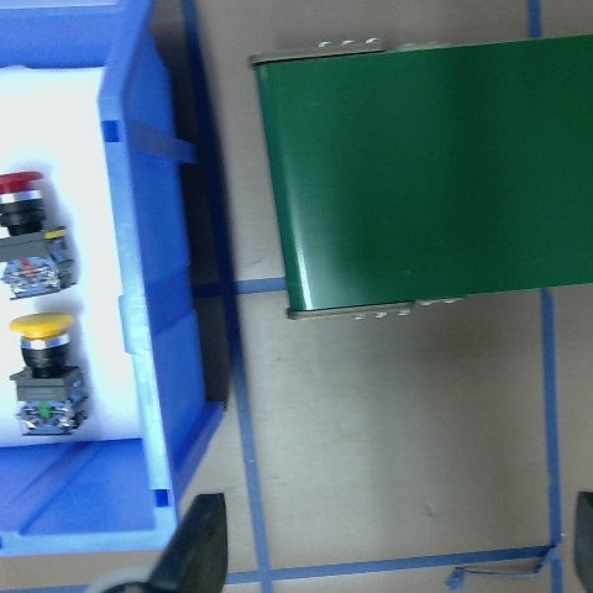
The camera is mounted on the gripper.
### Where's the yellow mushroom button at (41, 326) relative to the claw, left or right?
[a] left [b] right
[a]

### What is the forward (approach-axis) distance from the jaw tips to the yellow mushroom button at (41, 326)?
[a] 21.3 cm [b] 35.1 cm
[a]

